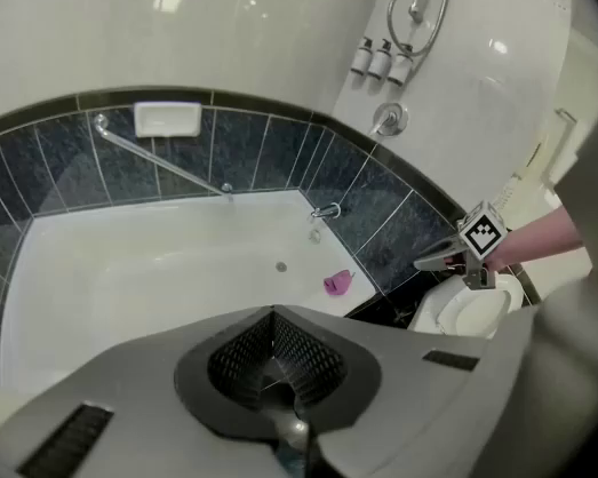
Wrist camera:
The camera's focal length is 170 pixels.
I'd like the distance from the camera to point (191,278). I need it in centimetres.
around 78.2cm
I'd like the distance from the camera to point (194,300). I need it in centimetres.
around 73.4cm
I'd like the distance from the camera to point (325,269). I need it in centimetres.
around 97.0cm
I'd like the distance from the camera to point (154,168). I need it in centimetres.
around 49.2cm
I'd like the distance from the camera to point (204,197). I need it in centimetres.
around 74.1cm
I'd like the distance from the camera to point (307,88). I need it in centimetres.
around 58.1cm
